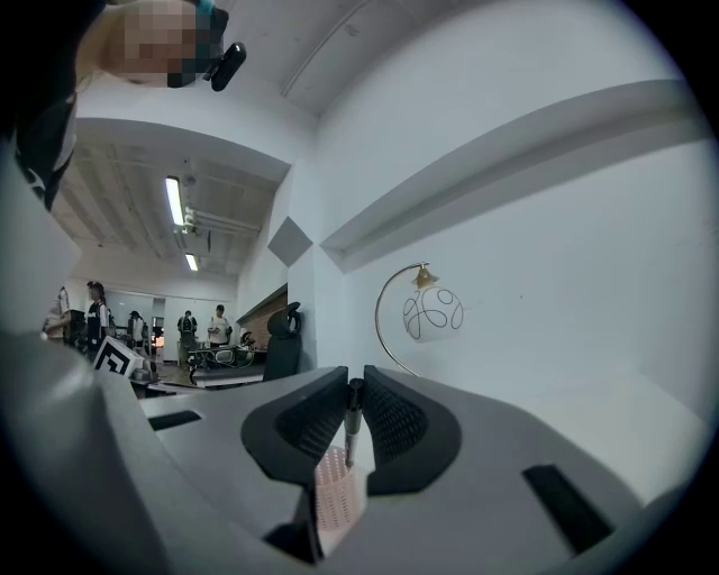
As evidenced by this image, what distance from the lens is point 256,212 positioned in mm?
2818

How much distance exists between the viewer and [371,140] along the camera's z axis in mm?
679

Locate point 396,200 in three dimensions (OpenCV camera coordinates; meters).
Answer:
(0.145, -0.331, 0.621)

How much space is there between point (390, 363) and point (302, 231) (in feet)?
2.578

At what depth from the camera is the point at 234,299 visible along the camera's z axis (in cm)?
482.2

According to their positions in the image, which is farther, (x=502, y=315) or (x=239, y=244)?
(x=239, y=244)

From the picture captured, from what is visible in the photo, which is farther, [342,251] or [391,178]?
[342,251]

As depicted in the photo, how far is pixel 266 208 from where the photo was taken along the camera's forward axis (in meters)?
2.782

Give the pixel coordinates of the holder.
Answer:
(338, 507)

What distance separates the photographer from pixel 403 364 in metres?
0.628

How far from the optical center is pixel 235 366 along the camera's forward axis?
1.109 meters

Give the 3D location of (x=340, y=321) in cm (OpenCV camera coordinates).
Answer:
(-9.6, 19.7, 87.8)

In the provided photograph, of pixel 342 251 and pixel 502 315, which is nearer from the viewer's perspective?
pixel 502 315

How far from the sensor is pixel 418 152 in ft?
1.579

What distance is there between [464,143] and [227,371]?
175.9 centimetres

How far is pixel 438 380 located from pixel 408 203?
68.5cm

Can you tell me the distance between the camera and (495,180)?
0.429m

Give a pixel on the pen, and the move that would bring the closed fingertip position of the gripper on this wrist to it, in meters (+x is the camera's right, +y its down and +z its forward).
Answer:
(354, 419), offset (0.004, 0.043, -0.005)

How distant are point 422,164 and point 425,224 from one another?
8.95 inches
